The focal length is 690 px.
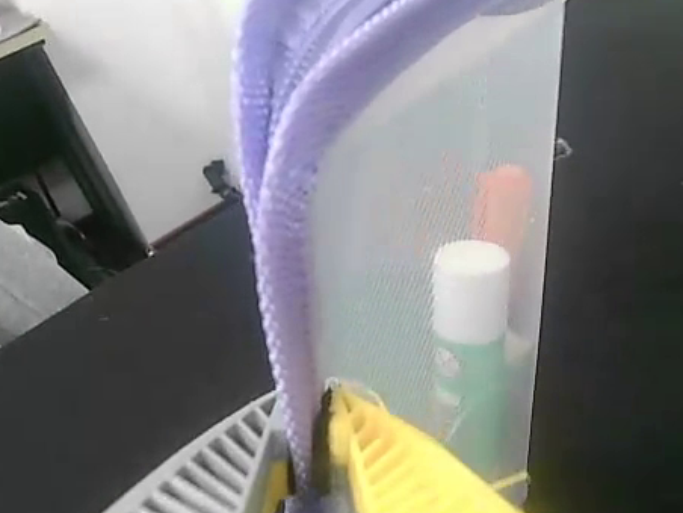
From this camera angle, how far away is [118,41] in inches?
61.43

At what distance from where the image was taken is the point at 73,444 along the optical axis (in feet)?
1.206

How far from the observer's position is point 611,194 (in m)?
0.407

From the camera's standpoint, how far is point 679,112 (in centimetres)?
45.5

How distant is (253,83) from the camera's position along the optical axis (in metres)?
0.118

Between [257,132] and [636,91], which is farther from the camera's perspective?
[636,91]

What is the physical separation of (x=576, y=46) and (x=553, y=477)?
0.421 m

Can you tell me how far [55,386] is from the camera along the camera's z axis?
410 mm

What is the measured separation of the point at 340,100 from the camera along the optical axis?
0.362 feet

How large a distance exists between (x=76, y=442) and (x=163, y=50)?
4.589 ft

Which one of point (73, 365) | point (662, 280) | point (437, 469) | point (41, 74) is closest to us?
point (437, 469)

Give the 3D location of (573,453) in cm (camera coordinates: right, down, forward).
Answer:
(9.7, 8.2, 28.0)

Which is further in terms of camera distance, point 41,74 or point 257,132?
point 41,74

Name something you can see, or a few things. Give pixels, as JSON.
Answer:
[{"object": "pouch", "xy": [405, 158]}, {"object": "green tube", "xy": [467, 353]}]

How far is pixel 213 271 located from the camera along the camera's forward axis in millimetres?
461

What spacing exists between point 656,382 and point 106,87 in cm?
150.6

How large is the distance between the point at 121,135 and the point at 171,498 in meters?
1.639

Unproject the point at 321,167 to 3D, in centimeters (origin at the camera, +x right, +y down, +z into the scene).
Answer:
(-0.3, -1.4, 11.1)
